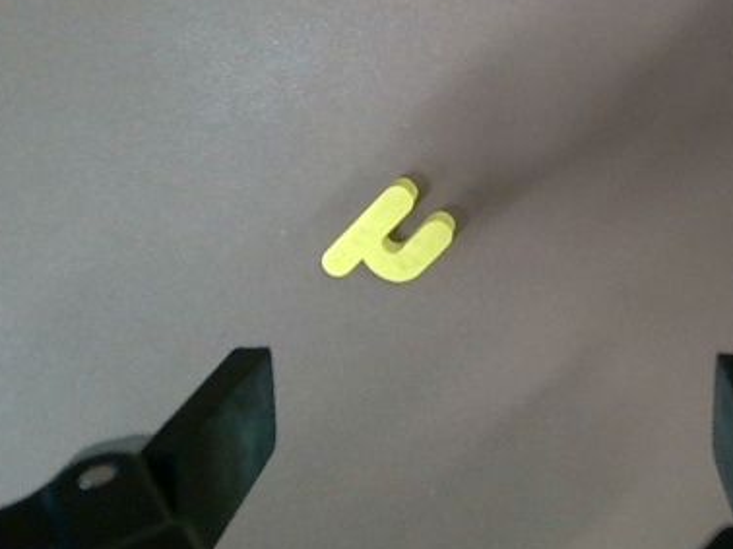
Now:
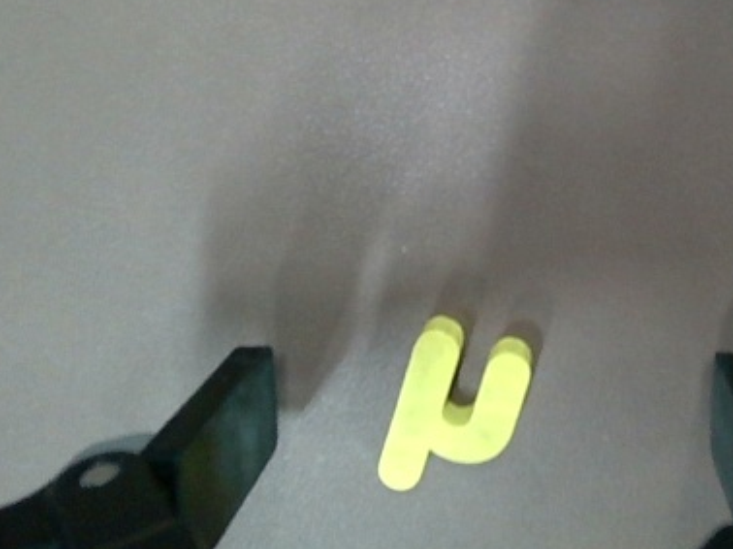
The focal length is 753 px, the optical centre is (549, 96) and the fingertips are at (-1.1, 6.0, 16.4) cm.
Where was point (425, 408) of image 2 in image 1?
[373, 231]
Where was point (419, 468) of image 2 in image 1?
[350, 267]
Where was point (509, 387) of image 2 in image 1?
[432, 242]
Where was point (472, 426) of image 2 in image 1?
[397, 257]
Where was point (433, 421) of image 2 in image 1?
[373, 242]
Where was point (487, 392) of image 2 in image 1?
[417, 240]
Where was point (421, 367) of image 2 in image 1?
[382, 207]
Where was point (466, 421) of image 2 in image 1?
[395, 252]
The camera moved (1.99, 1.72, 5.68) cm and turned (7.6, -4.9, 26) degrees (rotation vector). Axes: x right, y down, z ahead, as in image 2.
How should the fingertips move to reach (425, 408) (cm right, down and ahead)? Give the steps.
In image 1: (373, 231)
Lens distortion: small
Corrected for the turn = (373, 231) rotated by (-7.6, 4.9, -26) degrees = (533, 383)
Parallax in x = 533 - 425 = 108 px
Pixels from centre = 533 - 549 = -16 px
Depth = (focal length * move right - pixels from centre * move ahead) / parallax = (753 * 1.99 - (-16) * 5.68) / 108 = (1498.47 - (-90.88)) / 108 = 1589.35 / 108 = 14.7 cm
Right of the camera = (x - centre x) * depth / focal length = (425 - 549) * 14.7 / 753 = -2.4 cm
Down from the camera = (y - centre y) * depth / focal length = (408 - 96) * 14.7 / 753 = 6.1 cm
Offset = (right, down, depth) - fingertips = (-2.4, 6.1, 14.7) - (-1.1, 6.0, 16.4) = (-1.3, 0.1, -1.7) cm
Would closing now pinch that exact spot? yes
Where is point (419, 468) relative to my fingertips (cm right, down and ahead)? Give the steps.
In image 1: (350, 267)
Lens distortion: small
Corrected for the turn = (350, 267) rotated by (-7.6, 4.9, -26) degrees = (528, 428)
Parallax in x = 528 - 419 = 109 px
Pixels from centre = 528 - 549 = -21 px
Depth = (focal length * move right - pixels from centre * move ahead) / parallax = (753 * 1.99 - (-21) * 5.68) / 109 = (1498.47 - (-119.28)) / 109 = 1617.75 / 109 = 14.8 cm
Right of the camera = (x - centre x) * depth / focal length = (419 - 549) * 14.8 / 753 = -2.6 cm
Down from the camera = (y - centre y) * depth / focal length = (468 - 96) * 14.8 / 753 = 7.3 cm
Offset = (right, down, depth) - fingertips = (-2.6, 7.3, 14.8) - (-1.1, 6.0, 16.4) = (-1.5, 1.3, -1.6) cm
Would closing now pinch that exact spot? maybe
